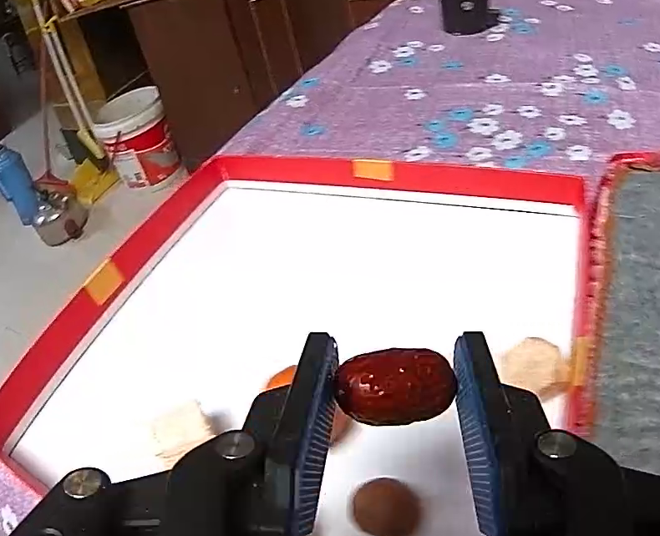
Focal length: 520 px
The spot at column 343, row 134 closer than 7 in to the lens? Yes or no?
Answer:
No.
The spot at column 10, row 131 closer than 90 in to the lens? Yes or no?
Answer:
No.
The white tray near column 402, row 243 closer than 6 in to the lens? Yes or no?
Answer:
No.
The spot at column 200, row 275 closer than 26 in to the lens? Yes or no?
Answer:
Yes.
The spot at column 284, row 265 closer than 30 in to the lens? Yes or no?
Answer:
Yes.
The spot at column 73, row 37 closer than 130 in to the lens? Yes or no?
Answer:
Yes.
